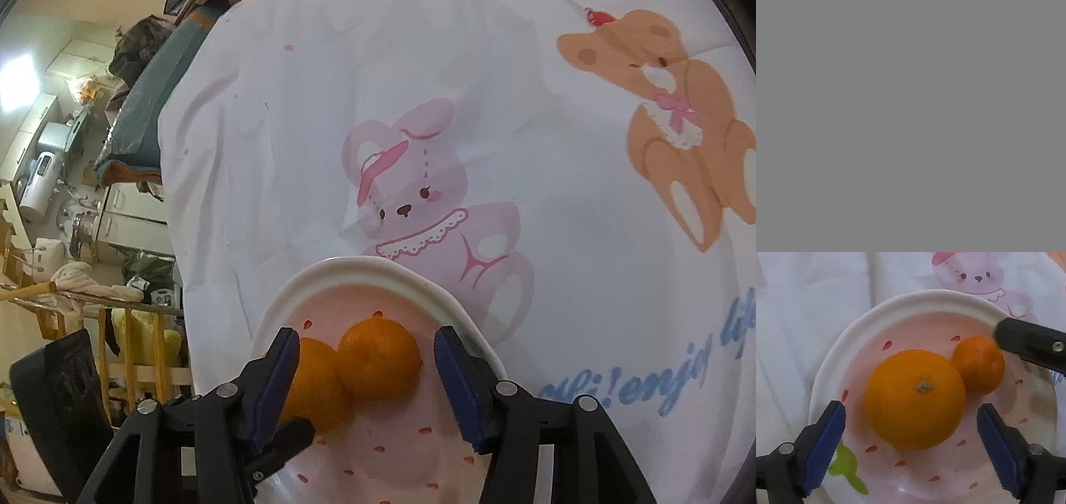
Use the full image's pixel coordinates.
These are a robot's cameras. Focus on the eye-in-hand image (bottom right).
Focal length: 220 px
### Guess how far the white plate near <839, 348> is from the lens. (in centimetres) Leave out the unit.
13.2

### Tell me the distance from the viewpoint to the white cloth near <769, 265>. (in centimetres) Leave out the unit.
12.9

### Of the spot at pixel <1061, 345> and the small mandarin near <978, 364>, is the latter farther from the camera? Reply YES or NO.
YES

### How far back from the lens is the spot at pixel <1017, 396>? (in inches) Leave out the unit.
7.0

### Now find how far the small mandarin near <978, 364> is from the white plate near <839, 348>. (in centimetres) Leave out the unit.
9.5

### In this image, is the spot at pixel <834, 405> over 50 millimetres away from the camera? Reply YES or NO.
YES

